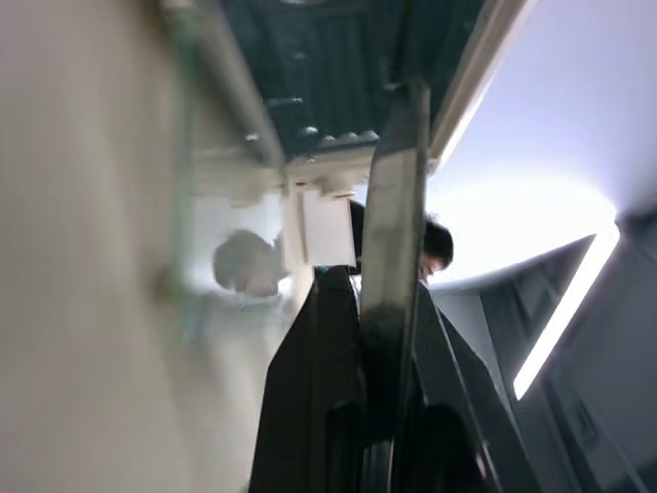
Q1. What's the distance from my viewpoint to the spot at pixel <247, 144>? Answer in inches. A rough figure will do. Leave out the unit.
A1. 14

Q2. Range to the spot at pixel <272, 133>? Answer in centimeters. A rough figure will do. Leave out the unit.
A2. 39

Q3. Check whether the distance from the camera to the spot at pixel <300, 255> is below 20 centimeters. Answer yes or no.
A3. No.

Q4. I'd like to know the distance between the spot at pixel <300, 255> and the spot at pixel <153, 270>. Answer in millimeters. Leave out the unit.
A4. 338

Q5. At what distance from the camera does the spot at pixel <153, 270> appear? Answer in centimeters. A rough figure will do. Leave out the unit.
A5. 20

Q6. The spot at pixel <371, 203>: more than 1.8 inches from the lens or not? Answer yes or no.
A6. Yes.

